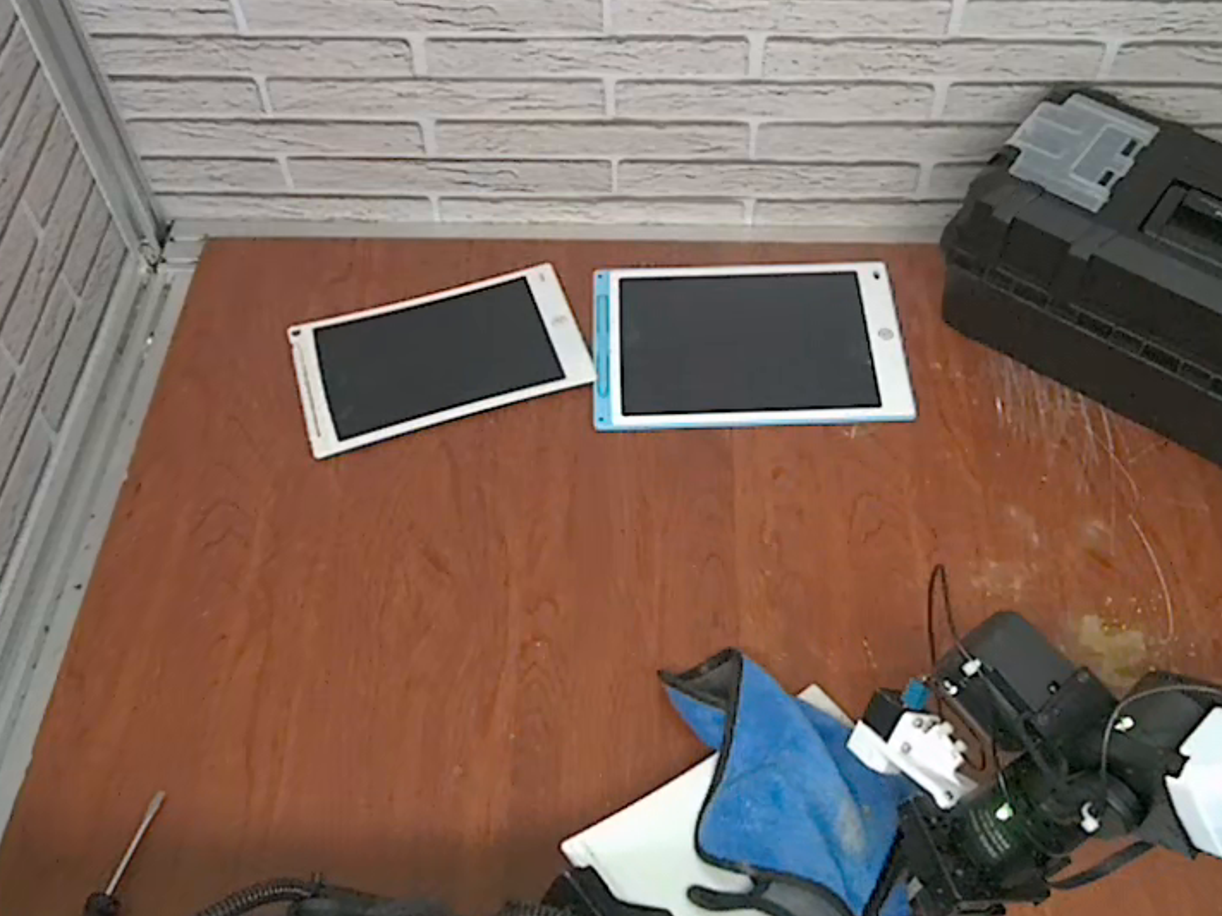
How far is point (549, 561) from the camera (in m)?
1.01
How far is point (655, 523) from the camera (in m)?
1.02
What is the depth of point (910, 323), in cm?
116.1
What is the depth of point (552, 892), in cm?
67.5
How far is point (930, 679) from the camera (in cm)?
72.2
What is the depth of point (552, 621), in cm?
96.8
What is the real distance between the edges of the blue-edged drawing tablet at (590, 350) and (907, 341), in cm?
29.1
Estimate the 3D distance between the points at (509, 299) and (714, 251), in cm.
20.7
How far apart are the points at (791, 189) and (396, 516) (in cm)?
49.7
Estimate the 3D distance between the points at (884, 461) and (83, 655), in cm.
65.7
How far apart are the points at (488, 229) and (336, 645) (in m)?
0.47
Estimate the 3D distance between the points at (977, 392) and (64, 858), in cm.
80.0
